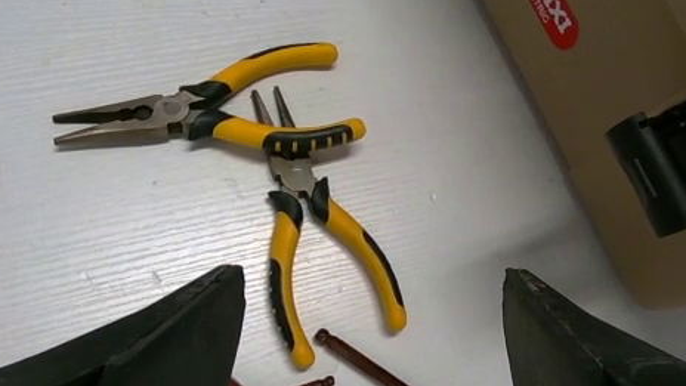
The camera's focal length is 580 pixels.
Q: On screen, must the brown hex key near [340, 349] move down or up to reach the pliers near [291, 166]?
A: up
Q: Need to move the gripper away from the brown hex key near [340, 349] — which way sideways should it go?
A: right
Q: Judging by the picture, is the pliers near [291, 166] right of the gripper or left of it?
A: left
